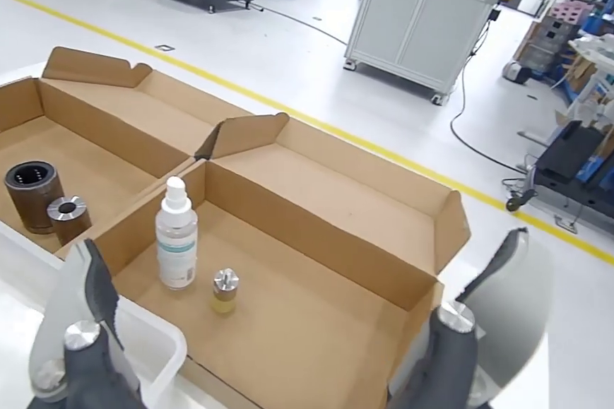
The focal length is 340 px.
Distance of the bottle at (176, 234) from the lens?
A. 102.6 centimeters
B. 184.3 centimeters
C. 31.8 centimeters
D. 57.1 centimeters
C
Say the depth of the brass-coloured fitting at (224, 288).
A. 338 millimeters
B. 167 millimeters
A
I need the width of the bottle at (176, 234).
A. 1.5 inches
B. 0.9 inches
A
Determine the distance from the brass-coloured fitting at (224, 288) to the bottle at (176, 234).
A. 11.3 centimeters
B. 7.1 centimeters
B
